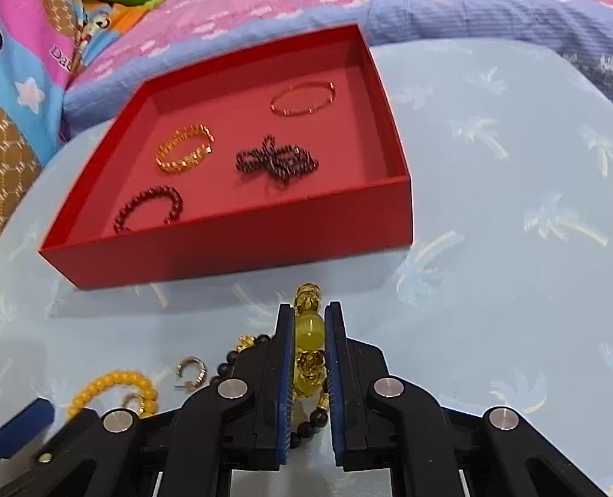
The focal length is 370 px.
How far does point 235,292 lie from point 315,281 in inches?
1.86

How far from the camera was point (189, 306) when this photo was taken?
213 millimetres

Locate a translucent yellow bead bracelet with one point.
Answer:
[309, 328]

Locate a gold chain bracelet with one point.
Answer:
(184,149)

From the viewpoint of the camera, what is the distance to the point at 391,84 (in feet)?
1.006

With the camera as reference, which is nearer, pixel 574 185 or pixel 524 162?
pixel 574 185

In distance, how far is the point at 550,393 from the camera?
0.431 feet

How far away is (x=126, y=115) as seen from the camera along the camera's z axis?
319 mm

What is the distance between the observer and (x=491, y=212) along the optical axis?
199mm

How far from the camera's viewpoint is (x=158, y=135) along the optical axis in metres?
0.355

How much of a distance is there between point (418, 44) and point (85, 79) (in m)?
0.520

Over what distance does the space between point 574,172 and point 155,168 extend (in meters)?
0.340

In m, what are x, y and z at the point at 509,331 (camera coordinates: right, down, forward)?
(0.096, 0.041, 0.156)

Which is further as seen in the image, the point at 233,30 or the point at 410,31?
the point at 233,30

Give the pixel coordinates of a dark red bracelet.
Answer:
(150,210)

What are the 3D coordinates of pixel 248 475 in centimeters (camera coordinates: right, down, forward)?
(-2.7, 10.5, 14.6)

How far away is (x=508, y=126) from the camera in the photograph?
238 millimetres

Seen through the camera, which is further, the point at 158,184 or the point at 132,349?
the point at 158,184

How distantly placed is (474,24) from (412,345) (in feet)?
1.297

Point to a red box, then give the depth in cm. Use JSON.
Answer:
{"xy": [249, 242], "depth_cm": 19.4}

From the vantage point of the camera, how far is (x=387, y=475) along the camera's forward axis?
0.133m

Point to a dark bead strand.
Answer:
[277,161]

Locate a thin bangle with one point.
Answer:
[302, 100]
